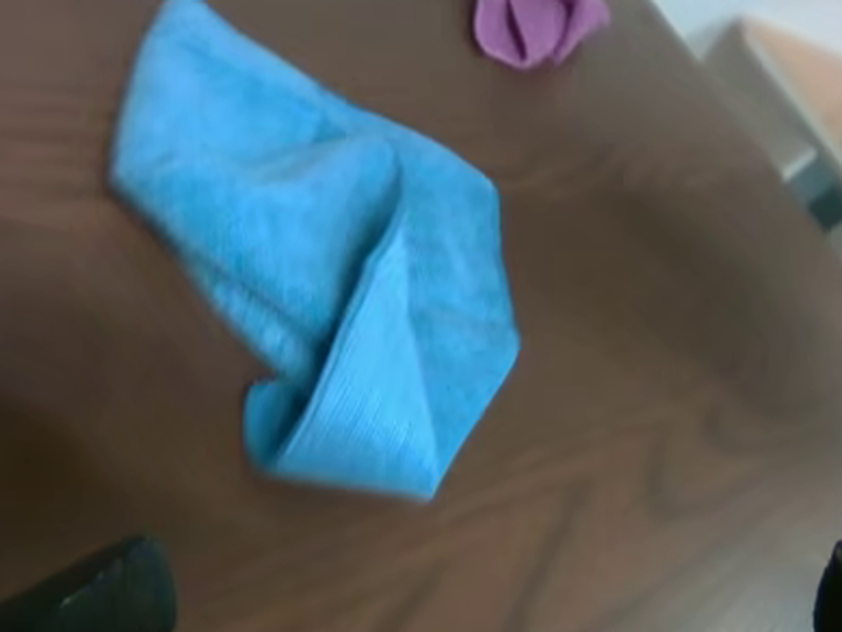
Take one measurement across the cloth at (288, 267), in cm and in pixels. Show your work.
Actual size ≈ 19.3 cm
Opposite edges: (114, 161), (494, 393)
Size in pixels = √((494 - 114)² + (393 - 161)²) = 445 px
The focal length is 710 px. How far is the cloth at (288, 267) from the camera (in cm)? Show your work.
Depth = focal length · actual size / size in pixels = 710 · 19.3 / 445 = 30.8 cm
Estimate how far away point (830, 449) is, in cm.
55.1
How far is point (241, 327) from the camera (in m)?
0.29
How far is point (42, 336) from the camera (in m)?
0.24
